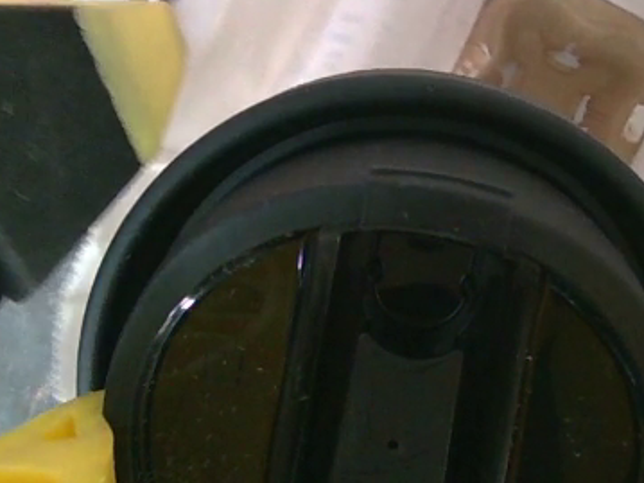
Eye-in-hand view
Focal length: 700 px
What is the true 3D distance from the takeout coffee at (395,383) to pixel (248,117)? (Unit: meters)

Approximately 0.040 m

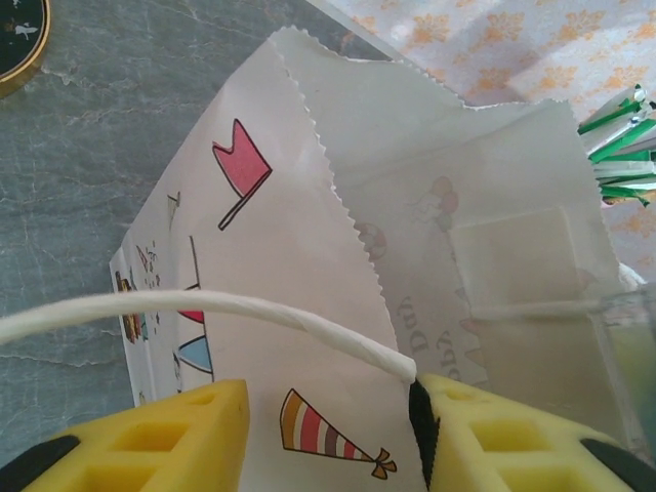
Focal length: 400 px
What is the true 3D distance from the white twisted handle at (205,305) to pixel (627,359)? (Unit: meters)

Approximately 0.144 m

